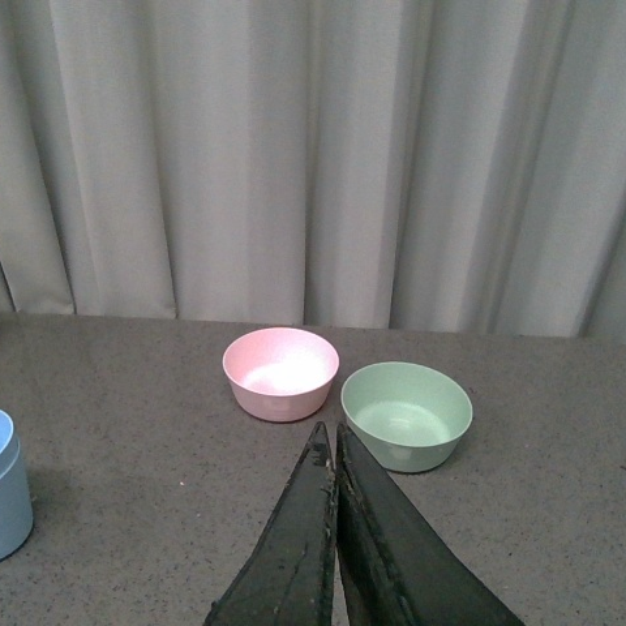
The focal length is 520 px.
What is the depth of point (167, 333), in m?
0.676
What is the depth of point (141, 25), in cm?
53.1
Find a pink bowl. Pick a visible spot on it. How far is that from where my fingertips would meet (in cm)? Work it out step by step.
Where the fingertips would meet: pixel (315, 436), depth ≈ 10.0 cm
Pink bowl: pixel (281, 371), depth ≈ 59.7 cm
Forward = object depth - fingertip depth = 59.7 - 10.0 = 49.7 cm
Right of the fingertips ≈ -0.1 cm
Down from the fingertips ≈ 3.7 cm
Total distance = √(forward² + right² + down²) = √(49.7² + (-0.1)² + 3.7²) = 49.8 cm
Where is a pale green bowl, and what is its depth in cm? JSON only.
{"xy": [408, 411], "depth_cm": 53.3}
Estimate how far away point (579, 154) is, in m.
0.577
